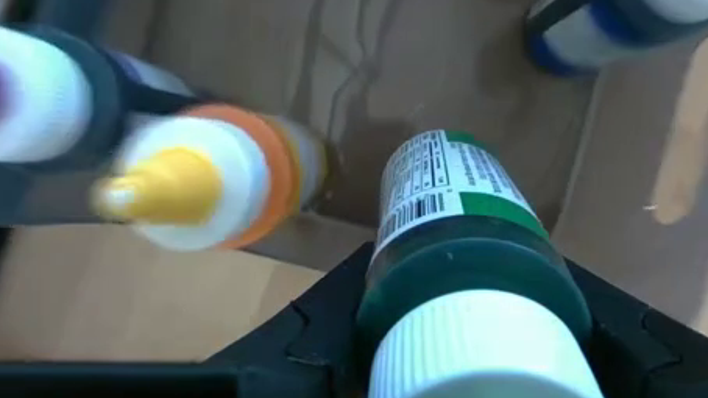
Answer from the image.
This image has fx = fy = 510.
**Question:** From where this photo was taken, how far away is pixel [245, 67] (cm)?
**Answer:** Approximately 20.0cm

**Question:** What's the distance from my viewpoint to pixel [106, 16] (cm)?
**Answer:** Approximately 19.9cm

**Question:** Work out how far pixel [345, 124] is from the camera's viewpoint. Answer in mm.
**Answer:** Approximately 200mm

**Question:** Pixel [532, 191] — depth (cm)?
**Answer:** Approximately 20.0cm

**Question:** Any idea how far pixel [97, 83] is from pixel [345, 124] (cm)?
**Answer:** Approximately 9.7cm

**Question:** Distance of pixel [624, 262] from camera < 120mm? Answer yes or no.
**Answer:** No

